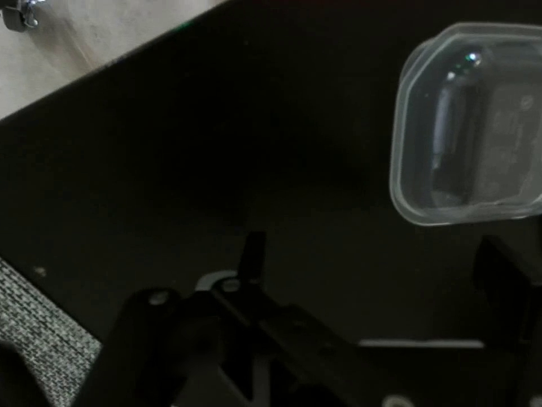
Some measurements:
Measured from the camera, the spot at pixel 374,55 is 17 cm away.
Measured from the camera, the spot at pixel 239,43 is 16 cm away.
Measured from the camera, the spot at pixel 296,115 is 17 cm away.
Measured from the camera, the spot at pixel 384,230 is 20 cm away.
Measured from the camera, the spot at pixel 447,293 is 22 cm away.
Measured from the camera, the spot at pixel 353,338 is 22 cm away.
